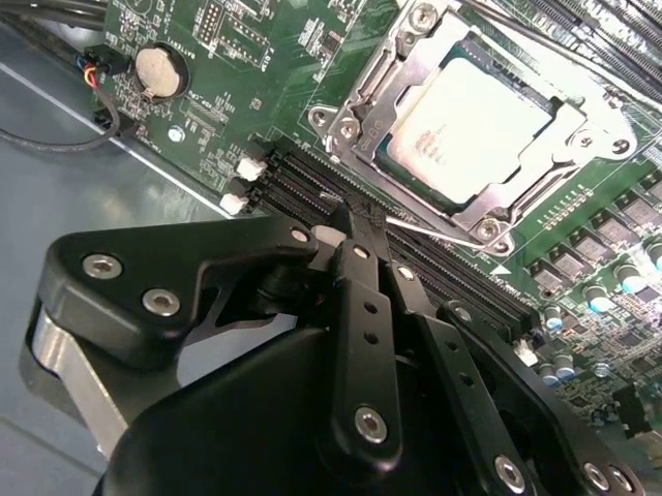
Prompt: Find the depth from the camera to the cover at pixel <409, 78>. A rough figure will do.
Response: about 14 cm

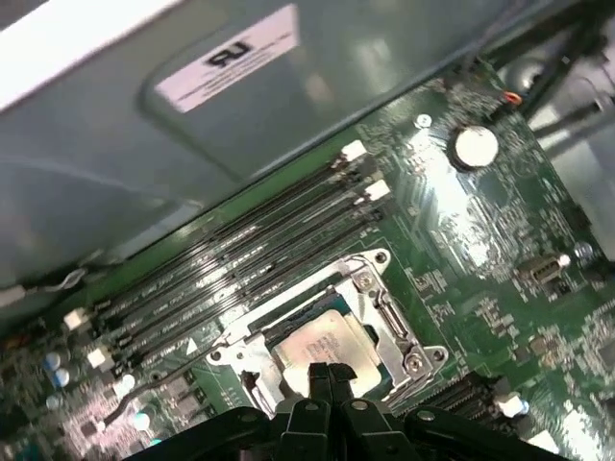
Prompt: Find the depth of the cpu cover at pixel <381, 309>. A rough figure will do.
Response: about 18 cm

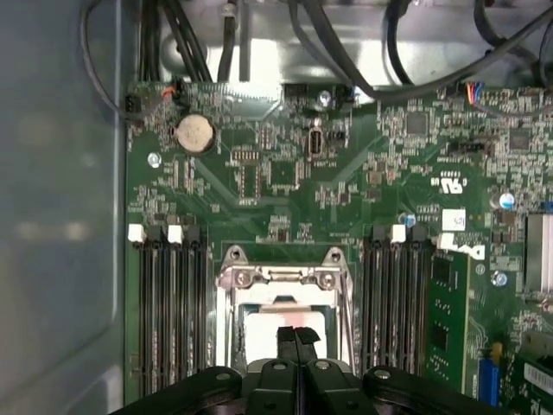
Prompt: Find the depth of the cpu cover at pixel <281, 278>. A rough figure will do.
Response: about 19 cm

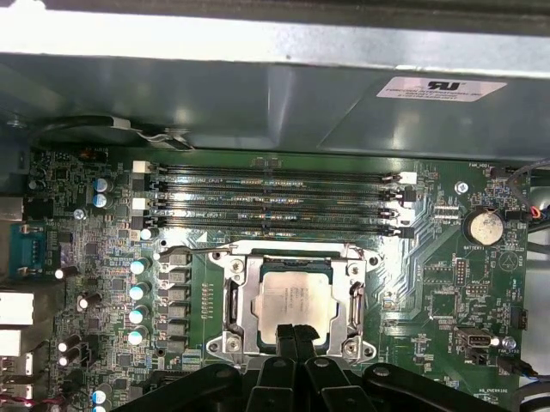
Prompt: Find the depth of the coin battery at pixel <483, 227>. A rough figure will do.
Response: about 20 cm

